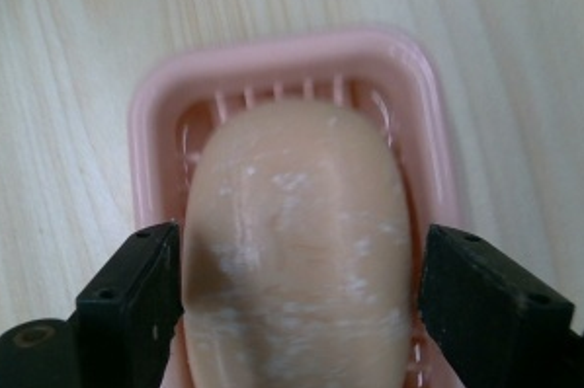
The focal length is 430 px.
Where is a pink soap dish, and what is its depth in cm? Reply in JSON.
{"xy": [358, 69], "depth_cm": 11.5}
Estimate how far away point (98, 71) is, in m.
0.15
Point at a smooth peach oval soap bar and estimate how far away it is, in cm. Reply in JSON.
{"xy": [297, 252], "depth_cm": 7.9}
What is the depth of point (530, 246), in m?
0.14
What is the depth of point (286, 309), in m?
0.08
